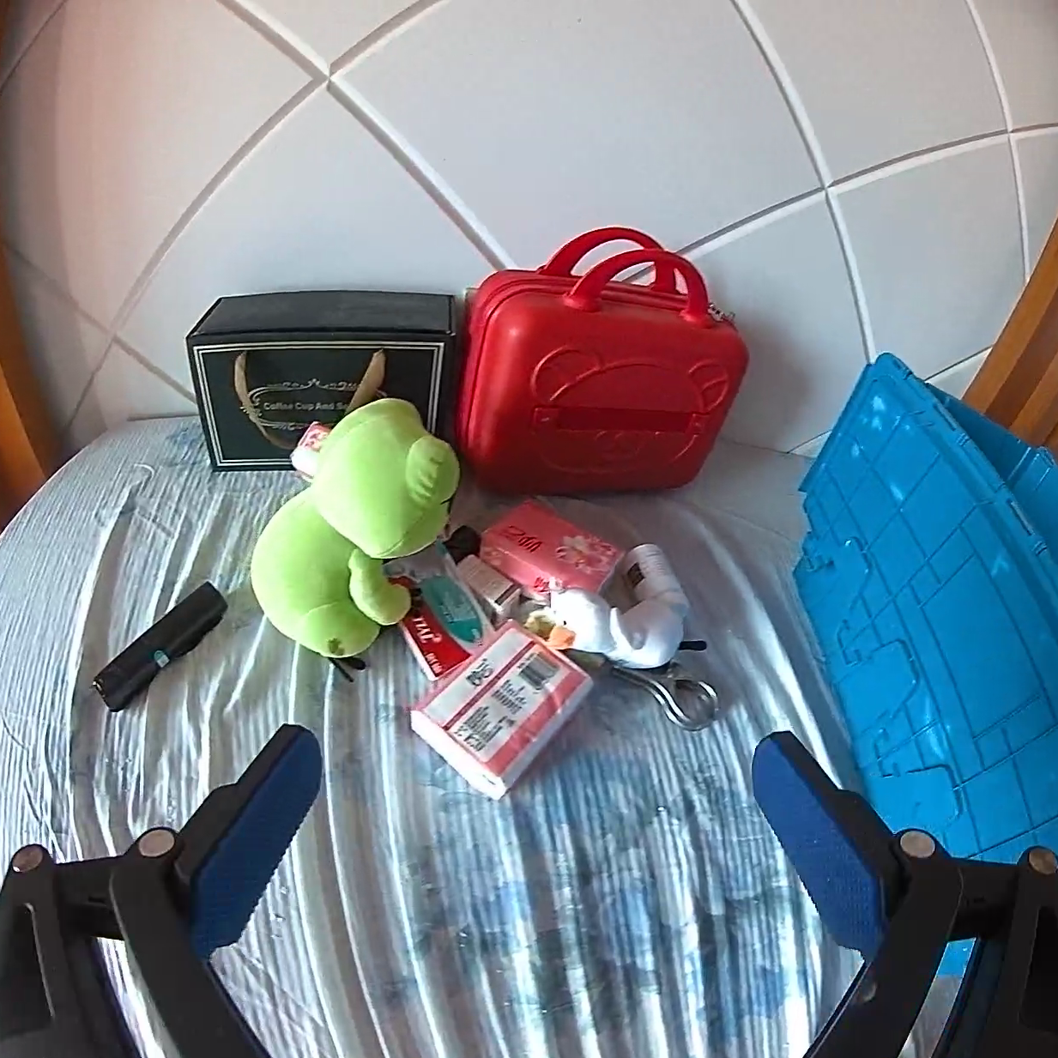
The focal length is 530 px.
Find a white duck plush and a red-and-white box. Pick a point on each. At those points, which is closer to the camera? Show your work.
White duck plush: at (618, 623), depth ≈ 41.8 cm
Red-and-white box: at (503, 717), depth ≈ 37.9 cm
Comparison: 37.9 < 41.8
Closer to the camera: red-and-white box
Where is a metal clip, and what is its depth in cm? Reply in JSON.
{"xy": [682, 695], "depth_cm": 47.3}
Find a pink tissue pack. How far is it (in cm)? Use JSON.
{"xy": [550, 546], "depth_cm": 49.1}
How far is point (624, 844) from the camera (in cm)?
38.2
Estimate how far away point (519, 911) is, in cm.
33.3
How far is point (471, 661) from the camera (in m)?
0.408
